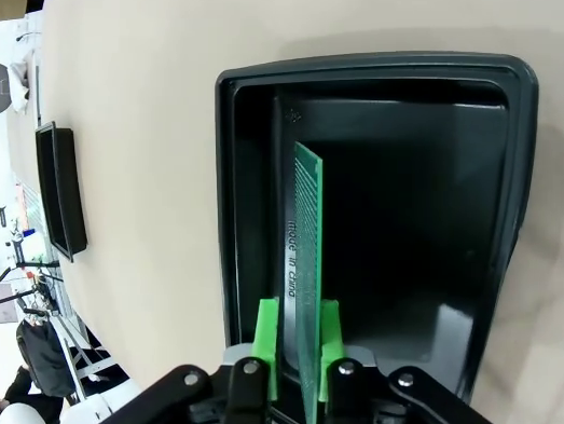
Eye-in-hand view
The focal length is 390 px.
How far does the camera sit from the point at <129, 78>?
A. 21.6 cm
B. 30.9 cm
B
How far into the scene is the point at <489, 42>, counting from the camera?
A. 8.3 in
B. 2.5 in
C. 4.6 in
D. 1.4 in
C
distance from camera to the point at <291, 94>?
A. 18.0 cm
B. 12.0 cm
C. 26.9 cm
A
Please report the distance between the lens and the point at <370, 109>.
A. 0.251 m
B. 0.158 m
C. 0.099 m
B
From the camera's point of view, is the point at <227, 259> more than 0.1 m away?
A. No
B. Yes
B
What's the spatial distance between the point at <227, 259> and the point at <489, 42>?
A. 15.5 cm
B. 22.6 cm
A
